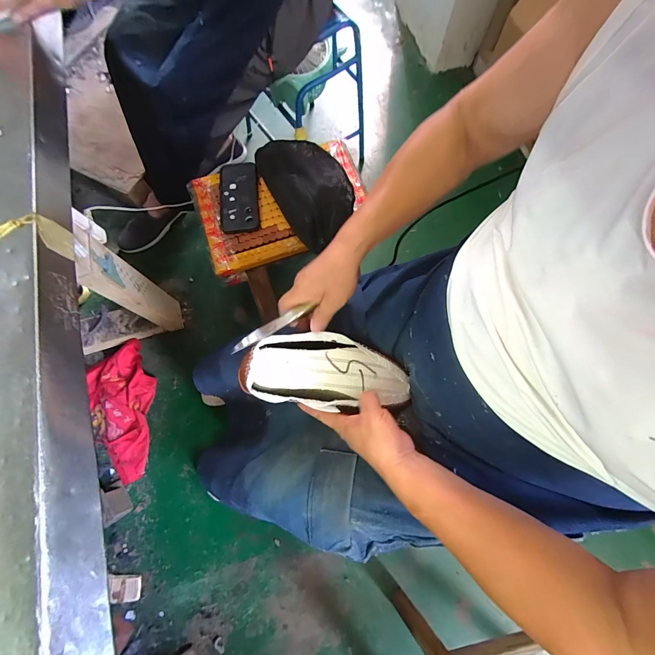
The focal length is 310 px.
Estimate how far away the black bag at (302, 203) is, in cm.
63.1
